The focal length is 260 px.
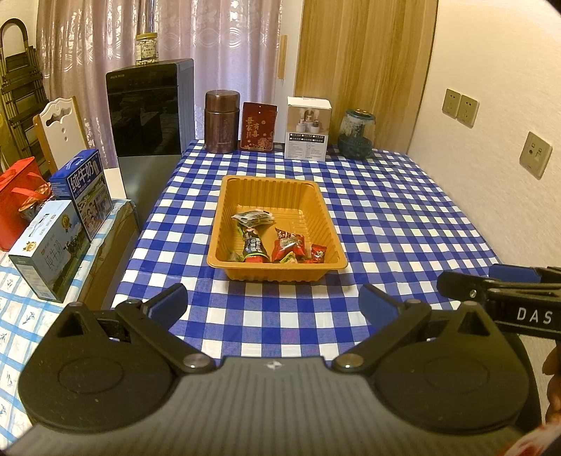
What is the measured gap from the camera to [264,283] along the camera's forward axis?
1.405ft

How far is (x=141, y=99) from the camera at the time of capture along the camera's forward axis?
0.837 m

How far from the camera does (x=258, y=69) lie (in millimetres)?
1477

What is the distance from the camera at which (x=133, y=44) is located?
4.033ft

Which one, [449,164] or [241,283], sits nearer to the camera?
[241,283]

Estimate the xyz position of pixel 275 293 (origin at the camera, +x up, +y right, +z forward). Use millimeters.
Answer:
(-117, 4, 413)

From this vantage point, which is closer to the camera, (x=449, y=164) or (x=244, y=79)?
(x=449, y=164)

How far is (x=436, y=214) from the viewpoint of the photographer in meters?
0.639

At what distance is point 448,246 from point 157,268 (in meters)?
0.646

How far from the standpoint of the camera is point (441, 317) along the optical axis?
0.076 meters

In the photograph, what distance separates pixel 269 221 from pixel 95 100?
182.5 cm

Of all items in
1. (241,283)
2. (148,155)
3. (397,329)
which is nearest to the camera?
(397,329)

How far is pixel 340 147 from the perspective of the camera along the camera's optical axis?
86.1cm

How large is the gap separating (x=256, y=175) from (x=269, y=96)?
1.125 m

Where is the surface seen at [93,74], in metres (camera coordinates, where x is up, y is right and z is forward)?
(1.043, -1.276, 1.305)

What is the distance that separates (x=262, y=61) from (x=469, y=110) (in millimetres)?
1297

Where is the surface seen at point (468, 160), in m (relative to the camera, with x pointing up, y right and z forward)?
(0.189, 0.606, 0.623)

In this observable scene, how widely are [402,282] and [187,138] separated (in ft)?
3.323

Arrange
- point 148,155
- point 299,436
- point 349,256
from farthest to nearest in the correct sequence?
point 148,155 → point 349,256 → point 299,436

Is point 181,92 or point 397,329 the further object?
point 181,92

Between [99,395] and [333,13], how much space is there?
969 mm

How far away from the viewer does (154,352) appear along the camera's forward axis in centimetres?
6.4

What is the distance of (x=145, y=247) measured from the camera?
46.0 cm
